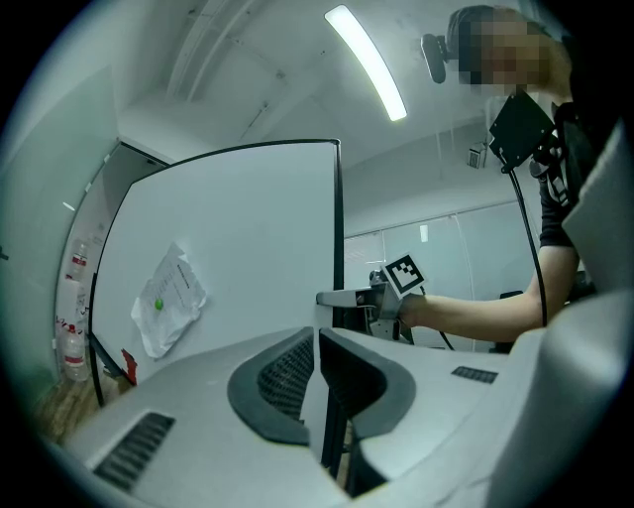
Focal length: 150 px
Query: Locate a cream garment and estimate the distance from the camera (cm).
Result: not in this picture
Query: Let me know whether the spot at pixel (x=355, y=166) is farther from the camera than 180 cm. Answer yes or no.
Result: yes
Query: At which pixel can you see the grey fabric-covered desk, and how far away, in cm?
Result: not visible
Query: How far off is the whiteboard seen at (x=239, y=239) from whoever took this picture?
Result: 27 cm
